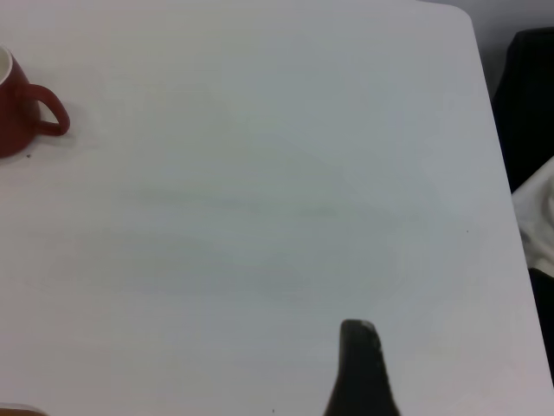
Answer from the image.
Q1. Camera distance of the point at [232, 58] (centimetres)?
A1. 61.8 centimetres.

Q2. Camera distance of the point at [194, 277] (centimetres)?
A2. 47.6 centimetres.

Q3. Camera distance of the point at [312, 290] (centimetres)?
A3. 48.1 centimetres.

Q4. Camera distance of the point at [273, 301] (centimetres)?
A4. 47.2 centimetres.

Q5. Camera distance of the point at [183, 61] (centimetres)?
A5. 60.7 centimetres.

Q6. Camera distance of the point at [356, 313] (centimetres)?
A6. 47.4 centimetres.

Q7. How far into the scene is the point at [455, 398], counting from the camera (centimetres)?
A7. 44.4 centimetres.

